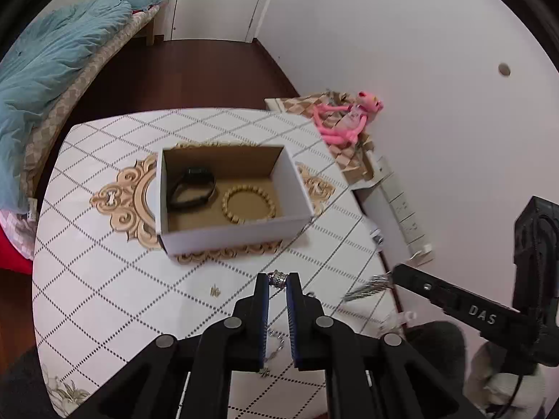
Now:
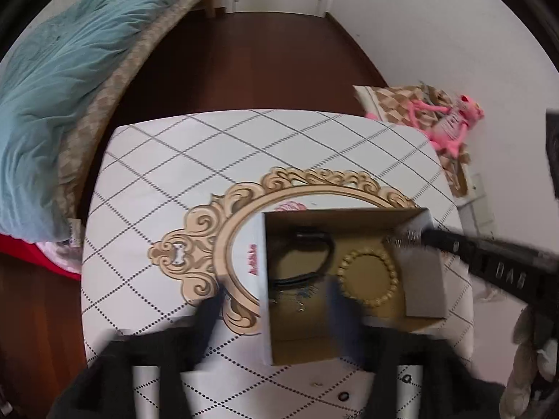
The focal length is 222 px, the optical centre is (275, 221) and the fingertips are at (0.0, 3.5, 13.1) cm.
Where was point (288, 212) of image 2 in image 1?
[180, 150]
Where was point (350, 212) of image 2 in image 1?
[228, 147]
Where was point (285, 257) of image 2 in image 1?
[183, 193]
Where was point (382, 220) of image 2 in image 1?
[258, 165]
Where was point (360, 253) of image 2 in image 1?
[241, 188]
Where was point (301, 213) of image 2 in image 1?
[190, 150]
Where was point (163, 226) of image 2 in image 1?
[102, 182]
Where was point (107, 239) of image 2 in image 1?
[61, 197]
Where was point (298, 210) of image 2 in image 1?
[188, 148]
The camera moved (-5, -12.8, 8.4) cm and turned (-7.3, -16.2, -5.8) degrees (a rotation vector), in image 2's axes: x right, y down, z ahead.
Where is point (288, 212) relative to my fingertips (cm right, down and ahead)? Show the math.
In image 1: (180, 150)
Lens distortion: too large to triangulate
Depth ~ 18.0 cm
Right of the camera = (x - centre x) * depth / focal length = (288 - 275) * 18.0 / 222 = 1.1 cm
Down from the camera = (y - centre y) * depth / focal length = (212 - 221) * 18.0 / 222 = -0.7 cm
From the fingertips = (right, down, depth) - fingertips = (1.1, -0.7, 18.0) - (0.0, 3.5, 13.1) = (1.1, -4.2, 4.9) cm
Is that point where the fingertips would close? no
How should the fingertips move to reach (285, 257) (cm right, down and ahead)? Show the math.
In image 1: (183, 193)
Lens distortion: small
Corrected for the turn = (183, 193) rotated by (7.3, 16.2, 5.8) degrees = (253, 161)
Parallax in y = 161 - 257 = -96 px
Pixels from centre = 161 - 221 = -60 px
Depth = (focal length * move down - pixels from centre * move ahead) / parallax = (222 * (-12.8) - (-60) * 8.4) / (-96) = (-2841.6 - (-504)) / (-96) = -2337.6 / (-96) = 24.3 cm
Right of the camera = (x - centre x) * depth / focal length = (285 - 275) * 24.3 / 222 = 1.1 cm
Down from the camera = (y - centre y) * depth / focal length = (257 - 221) * 24.3 / 222 = 3.9 cm
From the fingertips = (right, down, depth) - fingertips = (1.1, 3.9, 24.3) - (0.0, 3.5, 13.1) = (1.1, 0.4, 11.2) cm
Is that point where the fingertips would close? no
